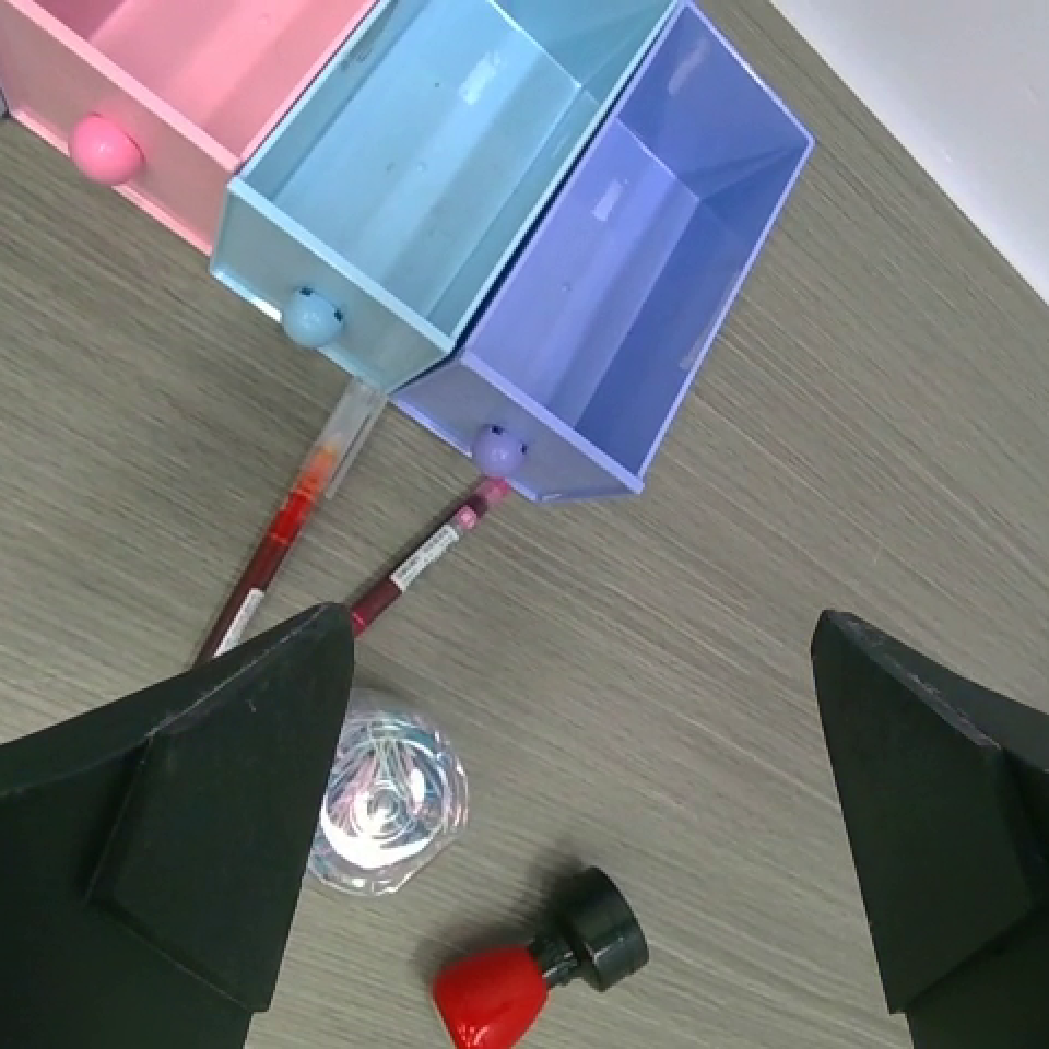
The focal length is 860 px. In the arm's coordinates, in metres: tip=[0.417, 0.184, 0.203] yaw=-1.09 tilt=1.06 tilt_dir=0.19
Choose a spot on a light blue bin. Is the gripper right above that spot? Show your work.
Light blue bin: pixel (374, 224)
Where the gripper would land: (355, 623)
Gap right in the picture ≈ -0.001 m
Gap up in the picture ≈ 0.148 m
Picture right, in the arm's axes = (cos(yaw), sin(yaw)) = (cos(-1.09), sin(-1.09)) = (0.462, -0.887)
Picture up, in the arm's axes = (-sin(yaw), cos(yaw)) = (0.887, 0.462)
Move = gap right × picture right + gap up × picture up = -0.001 × (0.462, -0.887) + 0.148 × (0.887, 0.462) = (0.131, 0.069) m
Target = tip + move = (0.417, 0.184) + (0.131, 0.069) = (0.548, 0.253) m
Distance to move = √(0.131² + 0.069²) = 0.148 m
Lined up (within 0.02 m)? 0.148 ≥ 0.02, so no
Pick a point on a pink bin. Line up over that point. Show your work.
Pink bin: pixel (160, 130)
Where the gripper would land: (355, 623)
Gap right in the picture ≈ -0.073 m
Gap up in the picture ≈ 0.133 m
Picture right, in the arm's axes = (cos(yaw), sin(yaw)) = (cos(-1.09), sin(-1.09)) = (0.462, -0.887)
Picture up, in the arm's axes = (-sin(yaw), cos(yaw)) = (0.887, 0.462)
Move = gap right × picture right + gap up × picture up = -0.073 × (0.462, -0.887) + 0.133 × (0.887, 0.462) = (0.084, 0.126) m
Target = tip + move = (0.417, 0.184) + (0.084, 0.126) = (0.501, 0.310) m
Distance to move = √(0.084² + 0.126²) = 0.151 m
Lined up before the move (within 0.02 m)? 0.151 ≥ 0.02, so no
